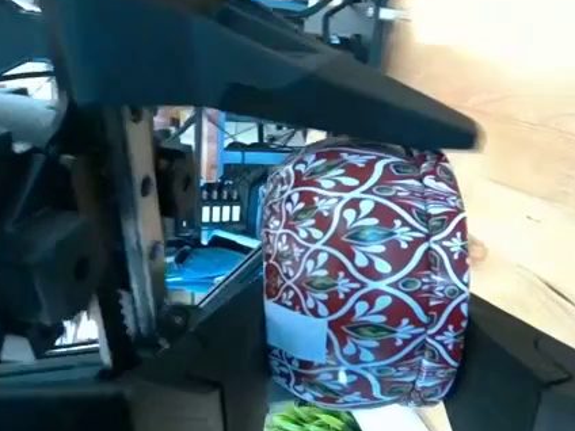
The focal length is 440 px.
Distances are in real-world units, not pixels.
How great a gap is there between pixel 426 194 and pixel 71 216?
0.080 meters

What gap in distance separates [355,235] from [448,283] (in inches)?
0.71

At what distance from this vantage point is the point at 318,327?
0.252ft

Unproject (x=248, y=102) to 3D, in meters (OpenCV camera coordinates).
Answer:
(-0.007, -0.021, 0.083)

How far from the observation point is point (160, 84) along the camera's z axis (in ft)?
0.268

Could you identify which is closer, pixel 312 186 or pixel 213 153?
pixel 312 186

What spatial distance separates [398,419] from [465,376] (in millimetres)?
370

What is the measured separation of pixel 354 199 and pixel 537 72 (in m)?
0.270

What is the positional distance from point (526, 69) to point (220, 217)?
1695 mm

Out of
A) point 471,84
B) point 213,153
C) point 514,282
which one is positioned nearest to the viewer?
point 514,282

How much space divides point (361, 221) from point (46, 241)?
2.60 inches

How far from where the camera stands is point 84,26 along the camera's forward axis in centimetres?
7.4

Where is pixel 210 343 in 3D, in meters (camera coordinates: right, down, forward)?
(-0.012, 0.020, 0.070)

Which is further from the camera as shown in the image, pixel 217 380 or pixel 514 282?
pixel 514 282

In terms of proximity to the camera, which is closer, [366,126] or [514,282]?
[366,126]

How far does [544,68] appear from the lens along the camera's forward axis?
0.908ft

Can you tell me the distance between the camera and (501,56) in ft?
1.023

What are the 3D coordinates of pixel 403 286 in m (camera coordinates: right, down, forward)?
(0.020, 0.012, 0.074)

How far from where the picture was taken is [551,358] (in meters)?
0.064

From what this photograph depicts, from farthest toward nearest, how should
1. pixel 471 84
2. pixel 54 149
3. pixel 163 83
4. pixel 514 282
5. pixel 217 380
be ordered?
1. pixel 471 84
2. pixel 514 282
3. pixel 54 149
4. pixel 163 83
5. pixel 217 380

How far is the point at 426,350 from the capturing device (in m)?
0.075

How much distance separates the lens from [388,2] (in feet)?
1.492

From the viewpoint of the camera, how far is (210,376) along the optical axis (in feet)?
0.200
